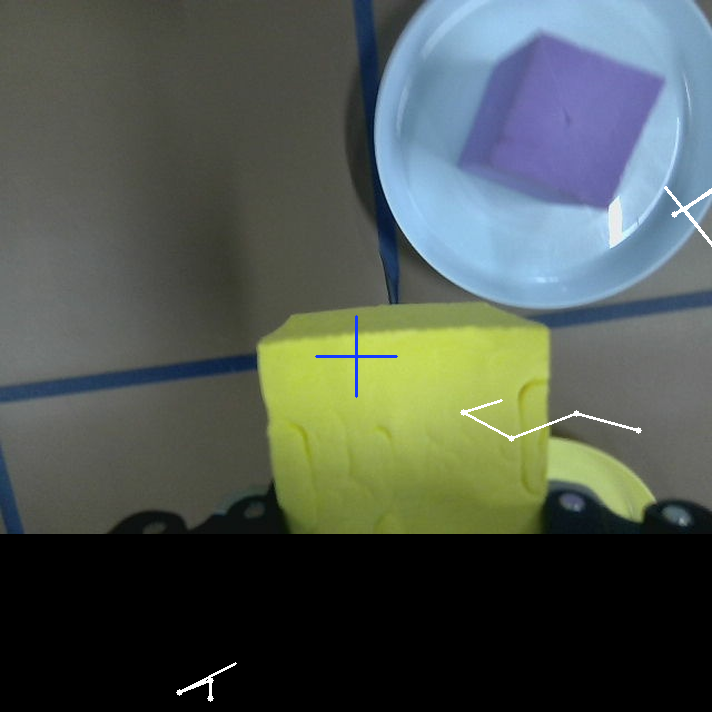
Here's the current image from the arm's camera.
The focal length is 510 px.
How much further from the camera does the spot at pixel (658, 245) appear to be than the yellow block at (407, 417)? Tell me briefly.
About 18.0 cm.

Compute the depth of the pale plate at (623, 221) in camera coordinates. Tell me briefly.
Approximately 29.2 cm.

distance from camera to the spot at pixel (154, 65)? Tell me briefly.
Its depth is about 26.5 cm.

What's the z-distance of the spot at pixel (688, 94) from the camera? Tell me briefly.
Looks like 28.1 cm.

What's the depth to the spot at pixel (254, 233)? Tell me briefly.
I'd estimate 28.9 cm.

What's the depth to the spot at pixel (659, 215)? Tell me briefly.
29.0 cm.

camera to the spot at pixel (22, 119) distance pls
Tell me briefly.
I'd estimate 26.7 cm.

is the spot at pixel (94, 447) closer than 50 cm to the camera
yes

